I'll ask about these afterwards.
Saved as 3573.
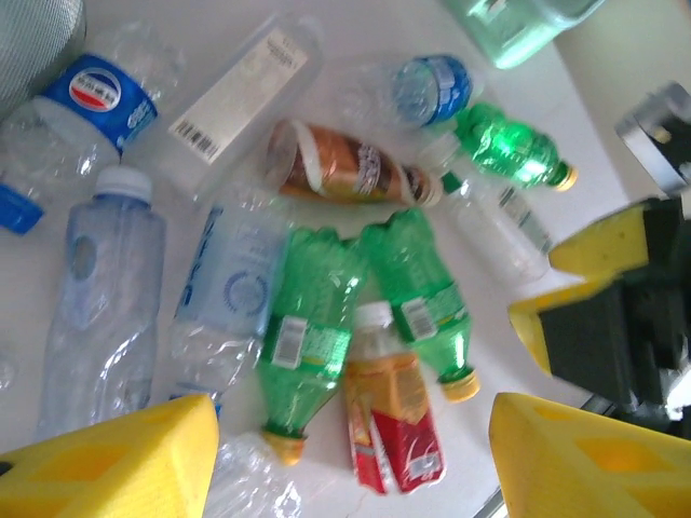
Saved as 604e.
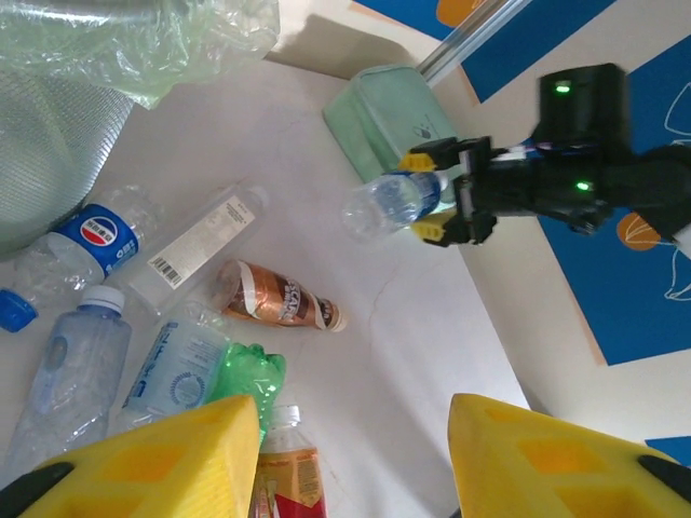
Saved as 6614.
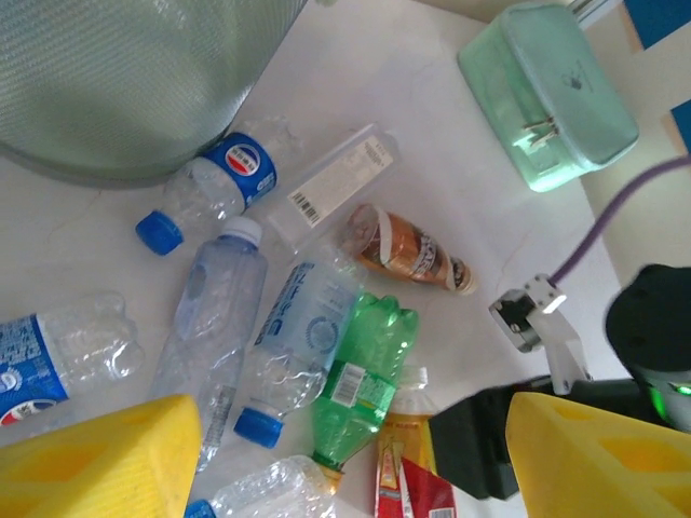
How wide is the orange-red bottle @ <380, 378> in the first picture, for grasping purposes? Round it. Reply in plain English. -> Just about 6 cm.
